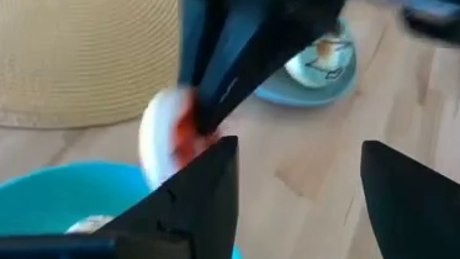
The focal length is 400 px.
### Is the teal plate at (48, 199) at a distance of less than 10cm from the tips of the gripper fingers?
nope

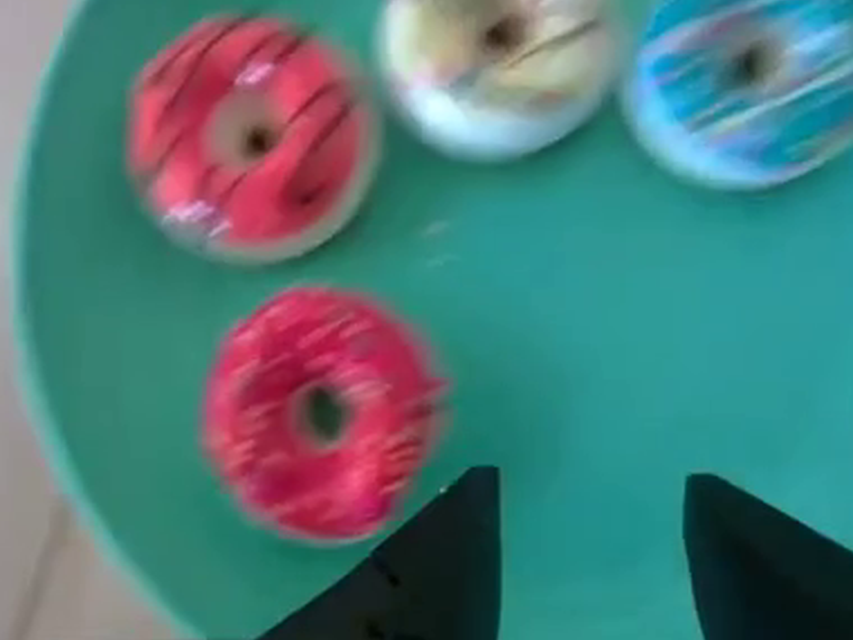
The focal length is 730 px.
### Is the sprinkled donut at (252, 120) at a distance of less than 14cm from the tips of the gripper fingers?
yep

